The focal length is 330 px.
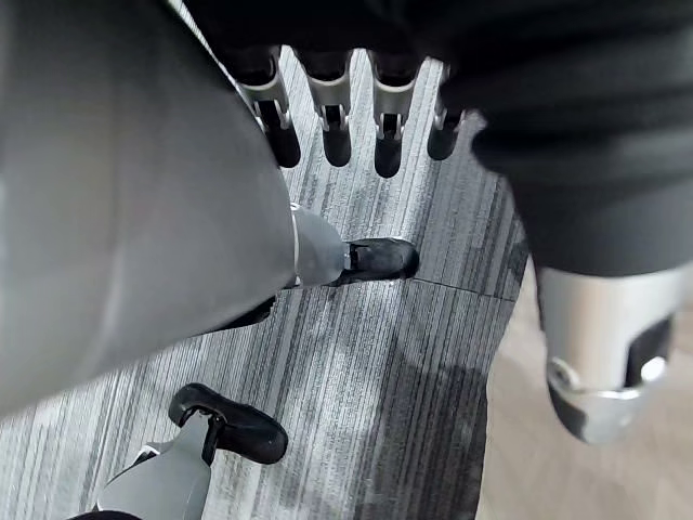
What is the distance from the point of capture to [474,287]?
0.58m

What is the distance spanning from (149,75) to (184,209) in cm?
3.1

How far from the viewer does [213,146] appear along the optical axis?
0.10 m

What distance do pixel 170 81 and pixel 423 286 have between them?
0.54 metres

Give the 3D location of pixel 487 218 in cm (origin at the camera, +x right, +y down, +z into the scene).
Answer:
(23.2, -9.1, 57.5)

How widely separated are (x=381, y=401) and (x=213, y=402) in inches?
11.45

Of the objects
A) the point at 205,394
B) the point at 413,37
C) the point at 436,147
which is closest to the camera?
the point at 413,37

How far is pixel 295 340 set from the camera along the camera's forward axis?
0.59 m

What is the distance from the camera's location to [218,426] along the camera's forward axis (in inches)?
20.88

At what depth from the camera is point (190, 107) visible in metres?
0.09

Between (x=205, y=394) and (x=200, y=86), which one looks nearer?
(x=200, y=86)

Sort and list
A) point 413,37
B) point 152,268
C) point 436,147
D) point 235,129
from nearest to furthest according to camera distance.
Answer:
1. point 413,37
2. point 152,268
3. point 235,129
4. point 436,147

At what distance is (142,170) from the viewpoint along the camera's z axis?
74 millimetres

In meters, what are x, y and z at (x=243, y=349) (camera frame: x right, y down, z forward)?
(-0.200, 0.141, 0.585)

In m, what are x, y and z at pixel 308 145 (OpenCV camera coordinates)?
(-0.082, -0.214, 0.564)

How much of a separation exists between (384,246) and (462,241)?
14.5cm

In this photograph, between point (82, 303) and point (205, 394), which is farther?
point (205, 394)

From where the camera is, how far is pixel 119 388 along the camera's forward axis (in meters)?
0.59

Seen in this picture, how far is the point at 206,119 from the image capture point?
0.09 metres

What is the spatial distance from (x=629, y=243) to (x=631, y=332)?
0.02 meters

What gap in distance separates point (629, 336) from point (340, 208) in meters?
0.52

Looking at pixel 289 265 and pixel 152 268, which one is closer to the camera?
pixel 152 268

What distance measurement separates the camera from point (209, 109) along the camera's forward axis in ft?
0.30
